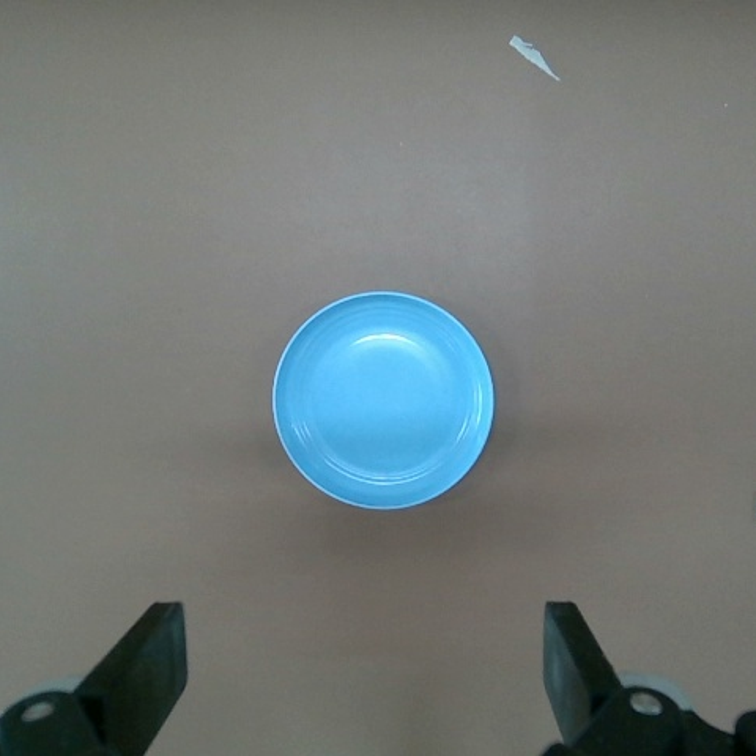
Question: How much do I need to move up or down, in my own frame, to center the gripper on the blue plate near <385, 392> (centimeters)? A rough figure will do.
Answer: Looking through the wrist camera, the vertical separation between the gripper's forward line and the blue plate near <385, 392> is 2 cm up.

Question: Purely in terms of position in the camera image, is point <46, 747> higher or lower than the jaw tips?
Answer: In the camera image, point <46, 747> appears lower than the jaw tips.

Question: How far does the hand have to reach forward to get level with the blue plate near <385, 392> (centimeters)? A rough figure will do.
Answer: In the pointing direction, the distance still to close between the jaws and the blue plate near <385, 392> is 40 cm.

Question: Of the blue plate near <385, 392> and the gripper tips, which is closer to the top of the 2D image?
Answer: The blue plate near <385, 392> is closer to the top edge than the gripper tips.

